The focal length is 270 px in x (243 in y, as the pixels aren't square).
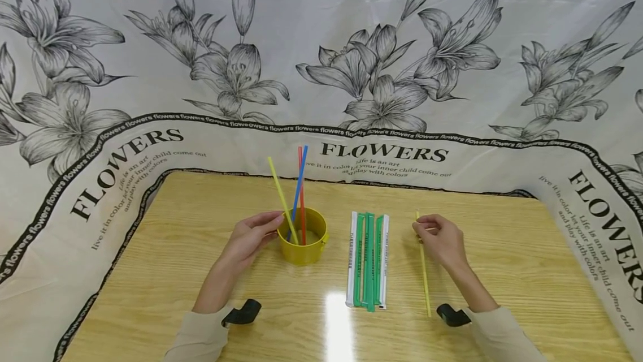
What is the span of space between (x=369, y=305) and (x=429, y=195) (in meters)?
0.349

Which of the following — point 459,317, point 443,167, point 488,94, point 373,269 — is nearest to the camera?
point 459,317

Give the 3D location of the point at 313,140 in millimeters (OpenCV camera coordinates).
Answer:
(-18, -101, 614)

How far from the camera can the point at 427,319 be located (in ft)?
1.713

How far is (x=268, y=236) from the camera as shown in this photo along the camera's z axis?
21.31 inches

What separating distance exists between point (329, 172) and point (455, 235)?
1.077 feet

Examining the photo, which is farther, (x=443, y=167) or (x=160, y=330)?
(x=443, y=167)

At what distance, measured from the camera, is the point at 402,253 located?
608 mm

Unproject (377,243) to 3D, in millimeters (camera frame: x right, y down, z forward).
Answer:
(127, 157, 620)

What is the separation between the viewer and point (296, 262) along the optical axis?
1.927 feet

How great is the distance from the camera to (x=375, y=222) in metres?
0.655

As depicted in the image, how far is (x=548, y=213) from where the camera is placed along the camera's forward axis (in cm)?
71.0

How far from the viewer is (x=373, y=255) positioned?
59.7cm

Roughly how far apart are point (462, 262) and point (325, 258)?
0.264 meters

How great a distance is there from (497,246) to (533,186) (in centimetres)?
22.4

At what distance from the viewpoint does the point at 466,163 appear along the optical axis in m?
0.650

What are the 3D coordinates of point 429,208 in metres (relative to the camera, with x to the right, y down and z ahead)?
(0.270, 0.076, 0.687)

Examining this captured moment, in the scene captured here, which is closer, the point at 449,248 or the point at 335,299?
the point at 449,248

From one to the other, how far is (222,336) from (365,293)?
27.9 centimetres

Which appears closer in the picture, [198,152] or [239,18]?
[239,18]

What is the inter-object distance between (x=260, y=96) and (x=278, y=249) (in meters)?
0.352

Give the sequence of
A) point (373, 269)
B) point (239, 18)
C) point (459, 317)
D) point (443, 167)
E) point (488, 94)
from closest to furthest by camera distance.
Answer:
point (239, 18)
point (459, 317)
point (488, 94)
point (373, 269)
point (443, 167)

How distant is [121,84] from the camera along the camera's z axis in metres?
0.495
